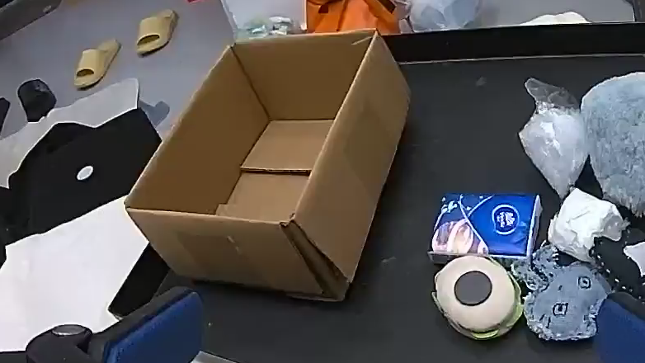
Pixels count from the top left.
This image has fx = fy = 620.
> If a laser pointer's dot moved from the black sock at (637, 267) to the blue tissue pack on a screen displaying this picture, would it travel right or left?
Left.
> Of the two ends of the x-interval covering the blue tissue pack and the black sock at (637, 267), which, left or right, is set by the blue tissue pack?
Left.
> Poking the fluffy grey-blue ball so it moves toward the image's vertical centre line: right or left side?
Right.
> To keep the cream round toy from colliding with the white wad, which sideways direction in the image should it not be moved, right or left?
Right.
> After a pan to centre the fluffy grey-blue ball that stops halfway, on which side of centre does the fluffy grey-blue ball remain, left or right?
Right.
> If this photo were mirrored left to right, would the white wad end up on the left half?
Yes.
